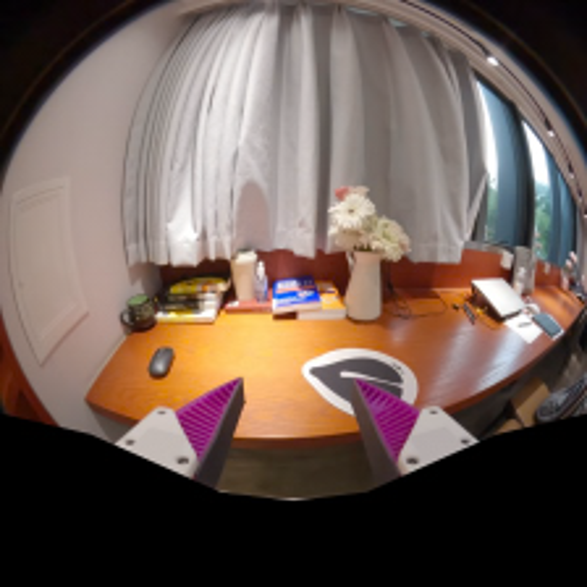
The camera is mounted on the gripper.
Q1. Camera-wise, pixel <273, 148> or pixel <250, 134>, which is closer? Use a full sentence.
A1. Of pixel <273, 148> and pixel <250, 134>, the lower depth value goes to pixel <250, 134>.

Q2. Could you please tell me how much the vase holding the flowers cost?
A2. Sorry, the photo can't show that.

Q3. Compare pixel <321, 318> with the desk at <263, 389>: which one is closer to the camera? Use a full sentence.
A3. Between the desk at <263, 389> and pixel <321, 318>, the nearer to the camera turns out to be the desk at <263, 389>.

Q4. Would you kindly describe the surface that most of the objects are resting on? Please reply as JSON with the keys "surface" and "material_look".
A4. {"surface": "desk", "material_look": "orange-brown wood"}

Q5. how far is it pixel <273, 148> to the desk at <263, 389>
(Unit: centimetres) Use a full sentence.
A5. The segment joining pixel <273, 148> and the desk at <263, 389> has a length of 69.6 cm.

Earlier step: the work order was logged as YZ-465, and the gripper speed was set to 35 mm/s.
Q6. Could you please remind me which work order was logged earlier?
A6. The work order logged earlier was YZ-465.

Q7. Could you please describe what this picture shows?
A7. A wide-angle view shows a gripper with purple ridged fingers in front of a wooden desk holding books, a computer mouse, a leaf-patterned mat and a vase of flowers, with pale curtains behind.

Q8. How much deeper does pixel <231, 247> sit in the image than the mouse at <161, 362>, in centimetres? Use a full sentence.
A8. Subtracting the depth of the mouse at <161, 362> from that of pixel <231, 247> gives 19.0 cm.

